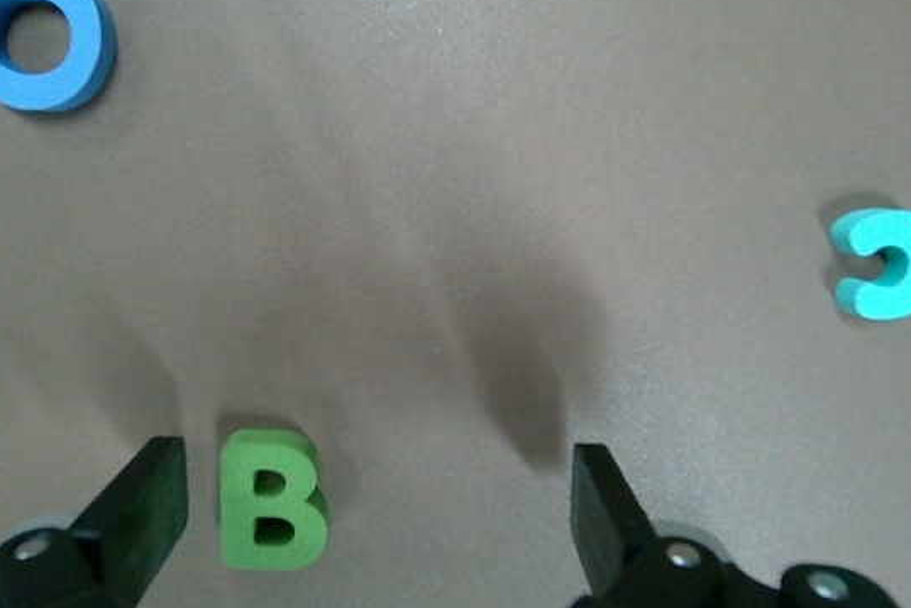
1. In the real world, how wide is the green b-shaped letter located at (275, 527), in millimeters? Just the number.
23
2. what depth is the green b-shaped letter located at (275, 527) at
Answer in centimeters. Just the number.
15.6
